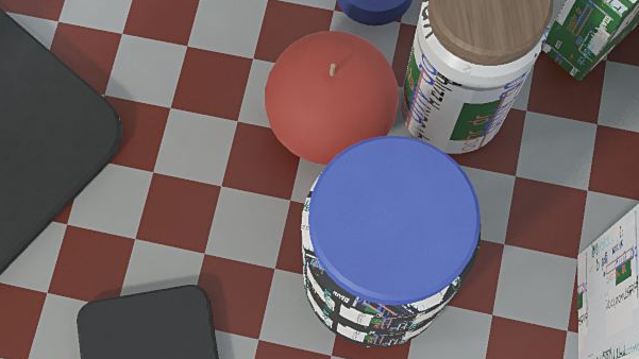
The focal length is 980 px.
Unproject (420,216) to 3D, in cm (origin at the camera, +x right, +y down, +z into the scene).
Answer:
(4.4, 1.6, 42.5)

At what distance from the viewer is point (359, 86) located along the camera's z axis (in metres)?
0.515

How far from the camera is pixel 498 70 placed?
0.461m

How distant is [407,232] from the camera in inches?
16.66

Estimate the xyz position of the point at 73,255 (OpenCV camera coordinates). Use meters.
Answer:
(-0.141, 0.044, 0.555)

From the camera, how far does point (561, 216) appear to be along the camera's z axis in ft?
1.850

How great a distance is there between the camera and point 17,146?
564 millimetres

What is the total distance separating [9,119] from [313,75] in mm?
188

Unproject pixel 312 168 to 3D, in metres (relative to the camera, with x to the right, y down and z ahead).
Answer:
(-0.004, -0.007, 0.571)

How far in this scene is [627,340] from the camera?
456 millimetres

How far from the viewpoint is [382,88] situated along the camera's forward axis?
0.523 metres

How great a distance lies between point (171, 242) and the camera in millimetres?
558

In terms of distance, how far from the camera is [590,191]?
568mm
